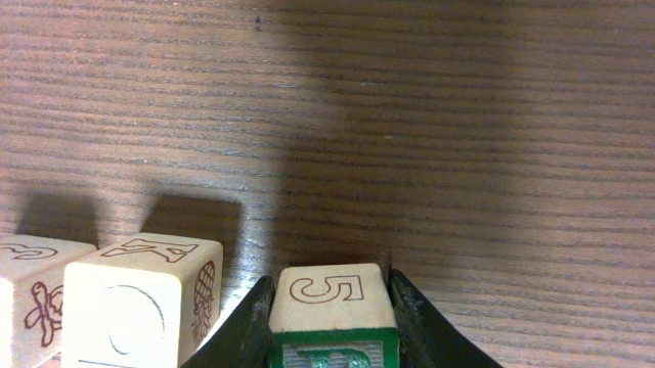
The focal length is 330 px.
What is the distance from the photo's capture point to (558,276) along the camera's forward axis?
10.5 cm

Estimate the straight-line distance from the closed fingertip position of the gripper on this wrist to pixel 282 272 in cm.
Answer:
1.5

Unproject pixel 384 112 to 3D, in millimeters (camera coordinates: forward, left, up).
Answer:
(103, -19, 22)

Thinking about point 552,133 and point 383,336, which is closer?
point 383,336

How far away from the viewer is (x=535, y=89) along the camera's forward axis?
10.0 centimetres

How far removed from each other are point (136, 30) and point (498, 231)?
0.131 meters

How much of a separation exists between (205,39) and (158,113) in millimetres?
28

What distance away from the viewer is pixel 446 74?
10.1 cm

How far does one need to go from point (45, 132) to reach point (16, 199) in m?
0.025

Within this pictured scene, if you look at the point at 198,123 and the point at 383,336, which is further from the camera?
the point at 198,123

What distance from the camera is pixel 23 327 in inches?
3.32

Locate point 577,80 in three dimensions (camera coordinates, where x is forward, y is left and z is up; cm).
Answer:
(9.9, -7.6, 3.1)

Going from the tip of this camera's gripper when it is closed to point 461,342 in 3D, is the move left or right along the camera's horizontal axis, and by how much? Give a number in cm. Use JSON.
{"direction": "right", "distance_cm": 2.4}

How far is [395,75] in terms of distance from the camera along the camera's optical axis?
0.102 metres

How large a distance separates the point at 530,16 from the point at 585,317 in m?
0.096

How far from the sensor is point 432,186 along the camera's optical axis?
104mm

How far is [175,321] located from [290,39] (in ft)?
0.278

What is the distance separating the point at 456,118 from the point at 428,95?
1.1 centimetres

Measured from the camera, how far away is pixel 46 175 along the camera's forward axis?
0.109 m

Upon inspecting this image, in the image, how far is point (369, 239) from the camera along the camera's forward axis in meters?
0.106

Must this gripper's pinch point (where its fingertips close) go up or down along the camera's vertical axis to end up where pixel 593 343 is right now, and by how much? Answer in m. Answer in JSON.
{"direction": "down", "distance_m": 0.017}

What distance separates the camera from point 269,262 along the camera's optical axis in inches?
4.26

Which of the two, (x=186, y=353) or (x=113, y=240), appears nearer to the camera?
(x=186, y=353)

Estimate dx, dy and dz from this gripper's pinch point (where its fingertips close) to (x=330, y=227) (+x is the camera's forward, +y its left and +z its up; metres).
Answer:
(0.012, -0.002, 0.021)

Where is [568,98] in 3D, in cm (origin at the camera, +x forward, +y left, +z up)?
(10.0, -7.4, 2.6)
